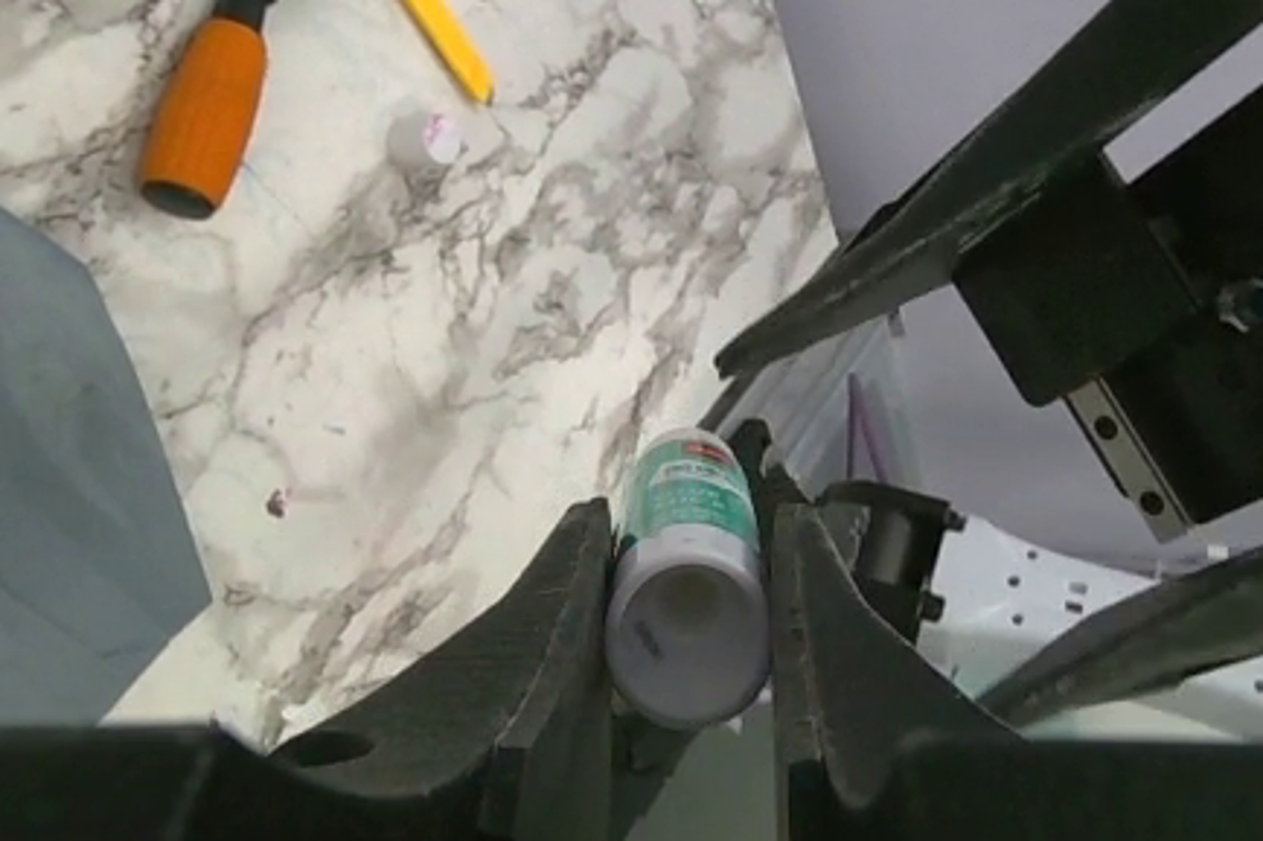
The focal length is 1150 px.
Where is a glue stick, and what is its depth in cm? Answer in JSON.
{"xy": [688, 606], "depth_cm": 12.5}
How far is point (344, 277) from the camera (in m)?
0.432
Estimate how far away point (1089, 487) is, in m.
0.878
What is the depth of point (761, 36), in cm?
70.2
